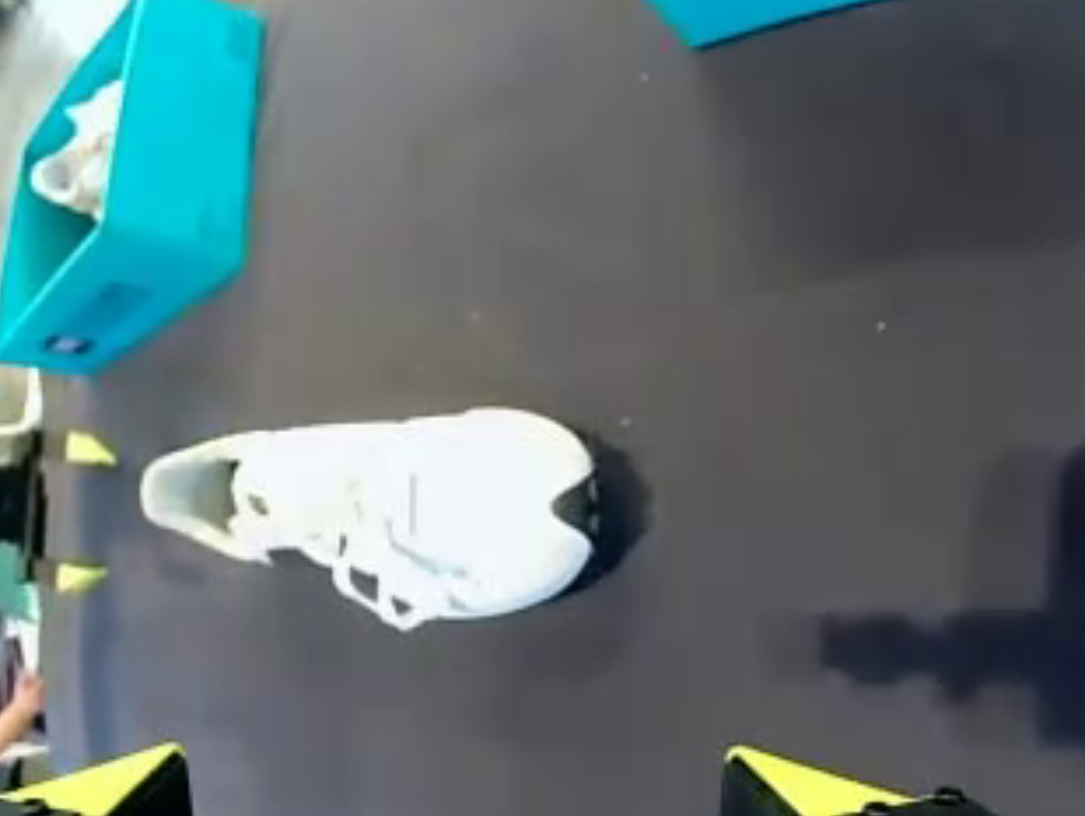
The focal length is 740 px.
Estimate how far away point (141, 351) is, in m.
0.728
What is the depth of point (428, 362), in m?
0.445
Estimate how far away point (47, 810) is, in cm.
7.1
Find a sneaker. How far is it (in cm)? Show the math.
Pixel: (379, 506)
Edge pixels: (364, 423), (384, 622)
Size in pixels = √((384 − 364)² + (622 − 423)²) = 200 px
Actual size ≈ 10.1 cm
Distance from the camera = focal length × actual size ÷ size in pixels = 740 × 10.1 ÷ 200 = 37.4 cm
